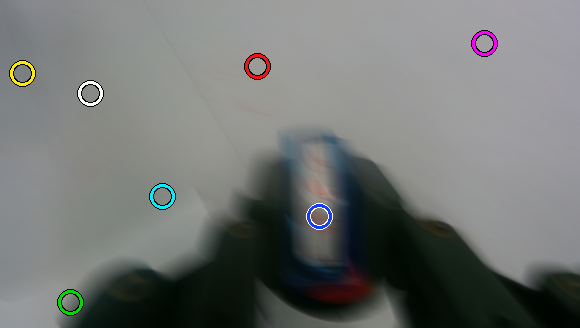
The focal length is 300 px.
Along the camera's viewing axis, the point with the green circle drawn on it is 0.139 m out.
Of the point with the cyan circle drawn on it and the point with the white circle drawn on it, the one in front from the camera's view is the point with the cyan circle drawn on it.
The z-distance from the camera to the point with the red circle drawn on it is 0.190 m.
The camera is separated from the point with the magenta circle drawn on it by 0.190 m.
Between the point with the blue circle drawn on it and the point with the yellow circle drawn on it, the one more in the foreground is the point with the blue circle drawn on it.
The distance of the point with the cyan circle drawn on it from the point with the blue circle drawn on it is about 0.104 m.
